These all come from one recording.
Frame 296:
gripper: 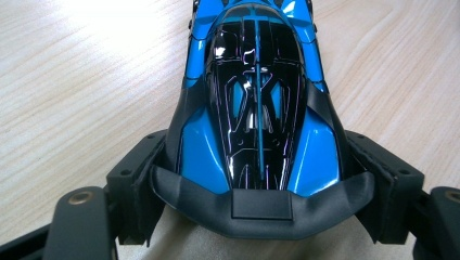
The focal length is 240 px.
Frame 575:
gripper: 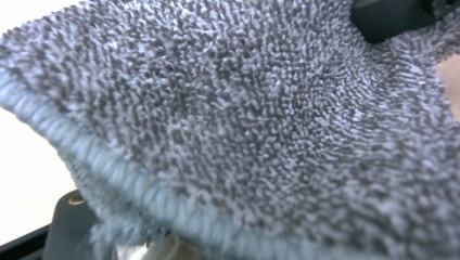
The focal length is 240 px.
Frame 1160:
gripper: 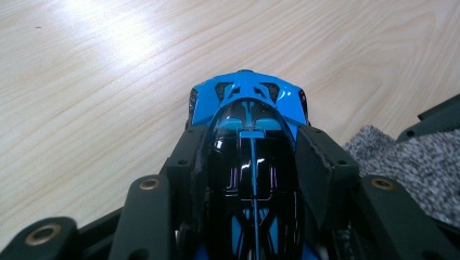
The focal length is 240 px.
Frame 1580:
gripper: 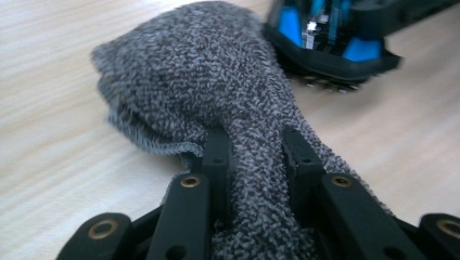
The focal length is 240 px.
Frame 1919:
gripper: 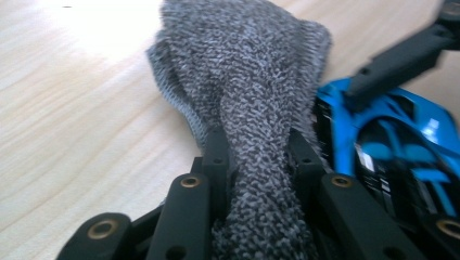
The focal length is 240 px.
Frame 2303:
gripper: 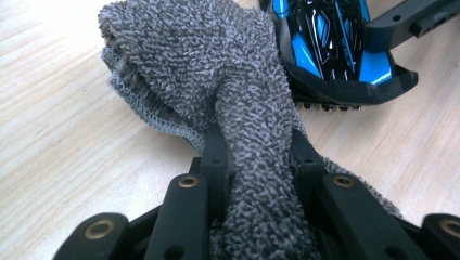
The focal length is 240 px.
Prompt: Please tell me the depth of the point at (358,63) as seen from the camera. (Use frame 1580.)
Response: 10.8 centimeters

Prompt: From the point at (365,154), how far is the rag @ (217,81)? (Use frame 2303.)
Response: 10.2 centimeters

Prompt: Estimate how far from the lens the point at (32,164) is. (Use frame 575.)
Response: 10.9 centimeters

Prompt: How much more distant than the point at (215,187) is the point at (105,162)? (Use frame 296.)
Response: 4.2 centimeters

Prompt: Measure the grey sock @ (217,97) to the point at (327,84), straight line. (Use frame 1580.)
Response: 8.5 centimeters

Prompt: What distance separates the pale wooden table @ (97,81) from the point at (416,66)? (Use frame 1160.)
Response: 24.6 centimeters

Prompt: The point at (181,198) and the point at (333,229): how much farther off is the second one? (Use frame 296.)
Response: 3.3 centimeters

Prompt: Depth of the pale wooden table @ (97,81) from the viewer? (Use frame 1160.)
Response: 16.9 centimeters

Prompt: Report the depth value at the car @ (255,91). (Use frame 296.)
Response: 7.6 centimeters

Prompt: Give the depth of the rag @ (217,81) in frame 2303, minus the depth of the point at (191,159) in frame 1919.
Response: -3.6 centimeters

